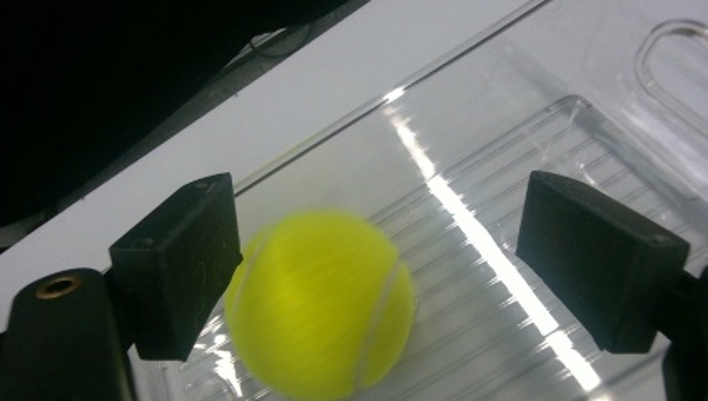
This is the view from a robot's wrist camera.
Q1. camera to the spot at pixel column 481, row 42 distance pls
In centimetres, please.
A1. 21.0 centimetres.

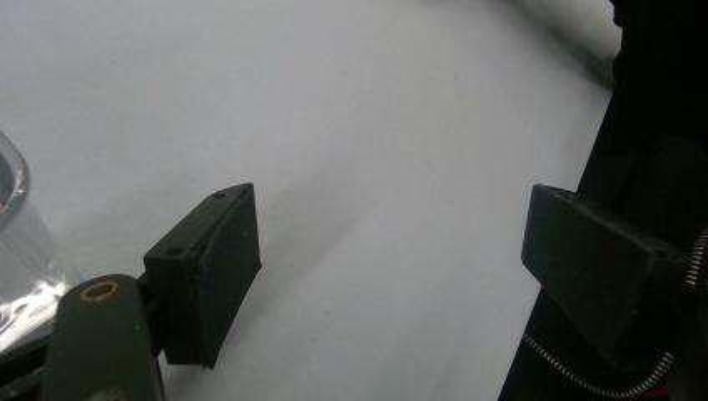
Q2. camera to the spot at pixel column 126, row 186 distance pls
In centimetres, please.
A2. 12.9 centimetres.

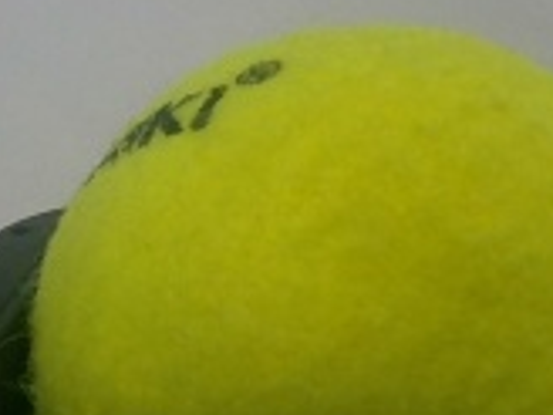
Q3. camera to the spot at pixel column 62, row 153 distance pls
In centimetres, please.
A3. 15.3 centimetres.

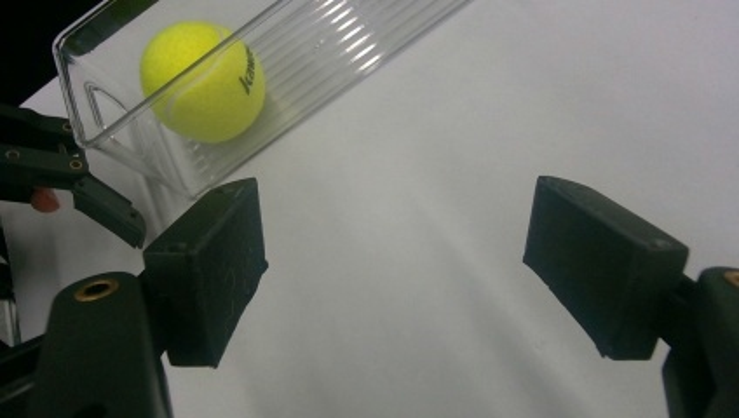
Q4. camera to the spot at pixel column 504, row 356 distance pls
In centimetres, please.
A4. 16.0 centimetres.

